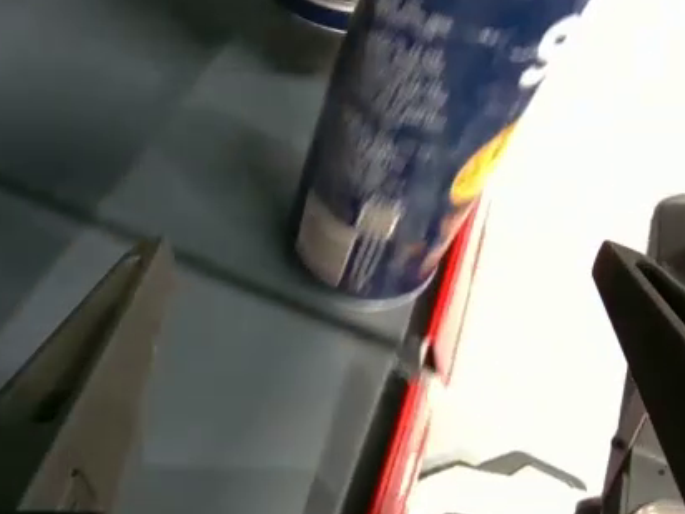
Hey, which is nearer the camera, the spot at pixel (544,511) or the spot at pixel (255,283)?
the spot at pixel (255,283)
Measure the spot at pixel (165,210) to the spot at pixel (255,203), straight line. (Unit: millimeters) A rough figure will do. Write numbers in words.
thirty-eight millimetres
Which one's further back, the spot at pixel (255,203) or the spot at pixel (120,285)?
the spot at pixel (255,203)
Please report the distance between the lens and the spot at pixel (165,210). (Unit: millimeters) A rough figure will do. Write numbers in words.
two hundred thirty millimetres
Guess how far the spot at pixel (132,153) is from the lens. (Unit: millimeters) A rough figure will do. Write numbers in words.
two hundred forty-three millimetres
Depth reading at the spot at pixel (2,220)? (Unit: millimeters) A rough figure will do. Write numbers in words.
two hundred fourteen millimetres
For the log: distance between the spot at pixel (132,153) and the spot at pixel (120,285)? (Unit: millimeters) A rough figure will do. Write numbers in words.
one hundred fifty-five millimetres
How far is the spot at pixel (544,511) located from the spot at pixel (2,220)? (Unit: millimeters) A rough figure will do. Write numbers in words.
one thousand millimetres
